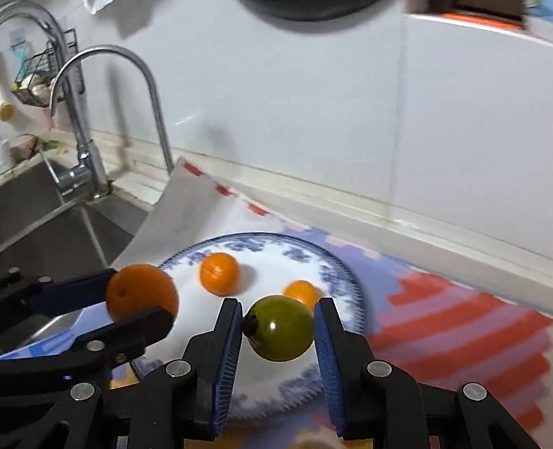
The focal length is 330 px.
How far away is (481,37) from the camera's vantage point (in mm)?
179

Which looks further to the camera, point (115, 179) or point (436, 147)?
point (115, 179)

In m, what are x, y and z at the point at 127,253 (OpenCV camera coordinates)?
(-0.166, 0.033, 0.336)

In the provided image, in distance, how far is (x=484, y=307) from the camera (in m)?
0.258

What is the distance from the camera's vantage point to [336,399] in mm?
71

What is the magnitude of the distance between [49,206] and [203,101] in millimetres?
411

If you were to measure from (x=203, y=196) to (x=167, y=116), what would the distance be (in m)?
0.175

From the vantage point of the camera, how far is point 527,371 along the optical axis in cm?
19.7

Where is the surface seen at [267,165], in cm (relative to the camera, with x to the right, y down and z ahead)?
(-1.1, -7.1, 38.7)

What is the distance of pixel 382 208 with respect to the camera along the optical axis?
32.0 cm

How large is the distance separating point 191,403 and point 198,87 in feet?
1.295

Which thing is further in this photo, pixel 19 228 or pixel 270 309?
pixel 19 228

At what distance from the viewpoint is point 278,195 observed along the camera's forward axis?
1.254ft

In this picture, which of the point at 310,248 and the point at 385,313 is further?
the point at 310,248

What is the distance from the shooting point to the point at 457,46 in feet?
0.640

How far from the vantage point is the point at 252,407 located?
0.203m

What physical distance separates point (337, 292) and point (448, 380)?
5.10 inches

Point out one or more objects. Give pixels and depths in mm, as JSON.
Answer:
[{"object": "coloured mat", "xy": [483, 331], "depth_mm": 243}, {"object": "small green fruit", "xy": [280, 326], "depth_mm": 116}, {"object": "plate", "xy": [341, 279], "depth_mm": 301}]
